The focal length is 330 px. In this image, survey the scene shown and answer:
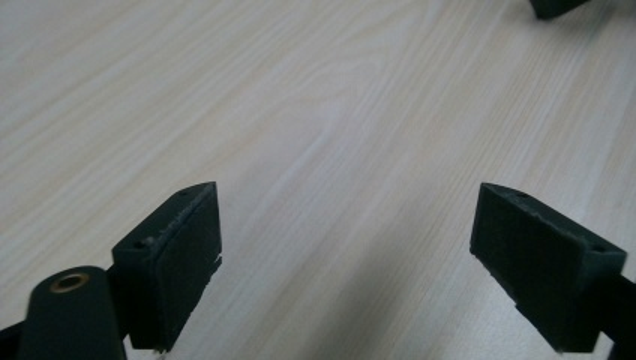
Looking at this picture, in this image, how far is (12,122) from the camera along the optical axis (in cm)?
18.3

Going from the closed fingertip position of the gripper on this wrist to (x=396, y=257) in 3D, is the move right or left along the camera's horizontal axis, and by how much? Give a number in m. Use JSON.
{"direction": "right", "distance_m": 0.024}

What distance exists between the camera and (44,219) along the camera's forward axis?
0.154 metres

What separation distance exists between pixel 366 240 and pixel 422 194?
35 millimetres

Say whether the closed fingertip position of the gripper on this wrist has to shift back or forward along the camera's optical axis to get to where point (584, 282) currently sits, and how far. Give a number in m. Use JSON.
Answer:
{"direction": "back", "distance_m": 0.049}

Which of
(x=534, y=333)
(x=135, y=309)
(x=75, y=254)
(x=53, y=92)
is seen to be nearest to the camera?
(x=135, y=309)

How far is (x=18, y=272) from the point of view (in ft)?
0.468

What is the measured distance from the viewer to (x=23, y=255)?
5.76 inches

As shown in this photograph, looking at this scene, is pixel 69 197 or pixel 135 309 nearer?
pixel 135 309

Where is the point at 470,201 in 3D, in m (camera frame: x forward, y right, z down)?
(0.150, 0.070, 0.010)

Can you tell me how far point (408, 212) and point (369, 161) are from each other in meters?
0.031

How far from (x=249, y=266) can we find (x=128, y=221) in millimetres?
63

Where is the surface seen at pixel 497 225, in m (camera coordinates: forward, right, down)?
(0.088, 0.049, 0.012)

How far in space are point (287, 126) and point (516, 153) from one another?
0.117m

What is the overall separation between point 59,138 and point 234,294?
0.134 meters

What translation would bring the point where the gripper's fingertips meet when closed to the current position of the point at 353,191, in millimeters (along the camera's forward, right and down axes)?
(41, 7, -2)

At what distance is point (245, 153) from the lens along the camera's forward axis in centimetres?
16.6

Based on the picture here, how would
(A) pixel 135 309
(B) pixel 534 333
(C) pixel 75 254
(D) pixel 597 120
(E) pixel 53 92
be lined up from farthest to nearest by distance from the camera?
(E) pixel 53 92 > (D) pixel 597 120 > (C) pixel 75 254 > (B) pixel 534 333 > (A) pixel 135 309

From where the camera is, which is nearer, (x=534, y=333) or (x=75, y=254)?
(x=534, y=333)

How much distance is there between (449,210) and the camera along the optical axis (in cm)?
14.9

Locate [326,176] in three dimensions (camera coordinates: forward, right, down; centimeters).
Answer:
(15.9, 0.4, -0.2)

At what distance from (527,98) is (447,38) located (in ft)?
0.195

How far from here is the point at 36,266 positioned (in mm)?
144

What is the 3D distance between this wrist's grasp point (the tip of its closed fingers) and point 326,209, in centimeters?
3.8

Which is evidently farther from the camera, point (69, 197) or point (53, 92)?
point (53, 92)

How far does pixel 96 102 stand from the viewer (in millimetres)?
186

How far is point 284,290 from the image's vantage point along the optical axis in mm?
135
